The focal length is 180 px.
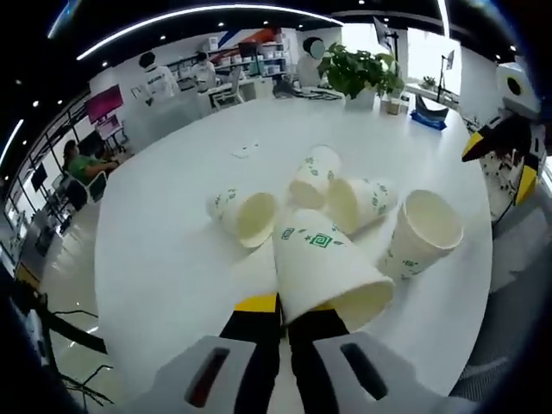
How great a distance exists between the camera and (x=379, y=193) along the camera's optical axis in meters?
0.204

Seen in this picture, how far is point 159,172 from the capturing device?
447 mm

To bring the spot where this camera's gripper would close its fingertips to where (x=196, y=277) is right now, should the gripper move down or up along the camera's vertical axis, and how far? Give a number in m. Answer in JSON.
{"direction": "down", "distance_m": 0.046}

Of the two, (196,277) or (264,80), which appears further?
(264,80)

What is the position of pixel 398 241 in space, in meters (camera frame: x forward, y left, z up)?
(0.142, -0.109, -0.034)

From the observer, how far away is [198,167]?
0.421 m

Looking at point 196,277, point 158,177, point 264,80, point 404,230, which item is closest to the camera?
point 404,230

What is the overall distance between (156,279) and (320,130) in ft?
1.731

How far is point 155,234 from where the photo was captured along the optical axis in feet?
0.912

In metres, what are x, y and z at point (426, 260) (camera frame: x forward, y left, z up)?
(0.116, -0.128, -0.048)

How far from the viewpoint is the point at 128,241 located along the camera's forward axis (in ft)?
0.891

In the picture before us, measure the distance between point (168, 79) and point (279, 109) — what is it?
1750 mm

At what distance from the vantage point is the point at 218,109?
2.311m

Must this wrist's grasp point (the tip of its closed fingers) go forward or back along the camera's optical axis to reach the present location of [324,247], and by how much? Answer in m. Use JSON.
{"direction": "back", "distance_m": 0.028}

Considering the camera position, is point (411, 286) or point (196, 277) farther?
point (196, 277)

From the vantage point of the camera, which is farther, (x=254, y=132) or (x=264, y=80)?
(x=264, y=80)

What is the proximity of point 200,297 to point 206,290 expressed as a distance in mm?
13

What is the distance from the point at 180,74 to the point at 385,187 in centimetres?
514.7

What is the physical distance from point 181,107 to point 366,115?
87.9 centimetres

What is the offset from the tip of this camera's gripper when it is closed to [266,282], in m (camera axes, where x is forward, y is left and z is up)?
(0.080, 0.015, -0.041)

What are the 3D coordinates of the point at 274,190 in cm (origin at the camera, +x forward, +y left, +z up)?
(32.0, 1.0, 2.8)

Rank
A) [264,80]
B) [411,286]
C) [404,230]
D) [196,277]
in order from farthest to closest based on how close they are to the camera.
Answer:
[264,80] > [196,277] > [411,286] > [404,230]

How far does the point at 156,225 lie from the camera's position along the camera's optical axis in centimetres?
29.4

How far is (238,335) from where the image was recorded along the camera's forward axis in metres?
0.061

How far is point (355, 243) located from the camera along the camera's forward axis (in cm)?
22.4

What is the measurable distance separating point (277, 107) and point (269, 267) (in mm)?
732

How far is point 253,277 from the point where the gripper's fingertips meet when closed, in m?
0.099
